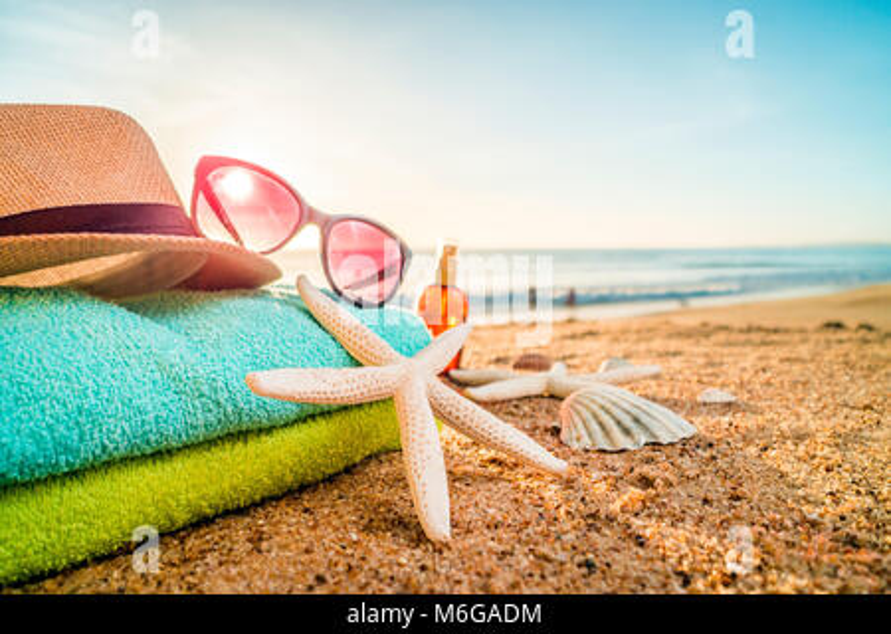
**Question:** How far does the camera sit from the scallop seashell at (618,421) in centimetres?
**Answer:** 48.1 cm.

**Question:** Estimate the camera's range to the white starfish at (406,399). Give it in centimetres.
**Answer:** 38.0 cm from the camera.

**Question:** From where the camera stands, is the pink sunglasses or pixel (230,424) closer?
**Answer:** Pixel (230,424) is nearer.

